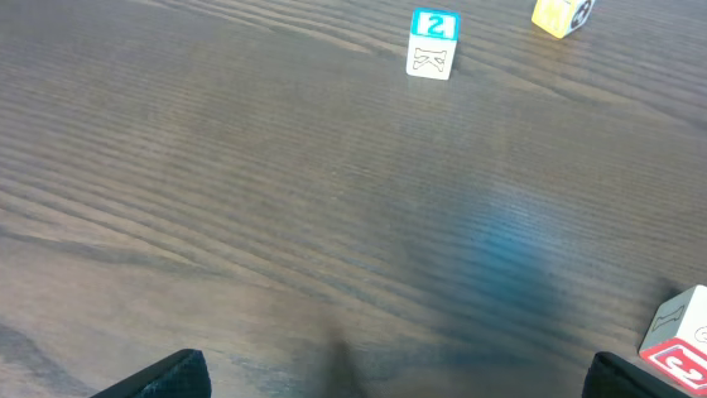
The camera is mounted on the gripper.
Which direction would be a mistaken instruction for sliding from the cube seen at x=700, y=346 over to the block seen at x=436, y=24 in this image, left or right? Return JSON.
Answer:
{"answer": "right"}
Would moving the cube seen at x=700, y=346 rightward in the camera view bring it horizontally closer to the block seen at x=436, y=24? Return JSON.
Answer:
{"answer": "no"}
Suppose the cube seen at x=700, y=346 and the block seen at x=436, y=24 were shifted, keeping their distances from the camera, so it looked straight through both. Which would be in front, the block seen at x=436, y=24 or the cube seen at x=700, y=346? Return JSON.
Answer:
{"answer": "the cube"}
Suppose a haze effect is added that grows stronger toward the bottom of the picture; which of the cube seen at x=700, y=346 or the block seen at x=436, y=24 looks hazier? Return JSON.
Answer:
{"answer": "the cube"}
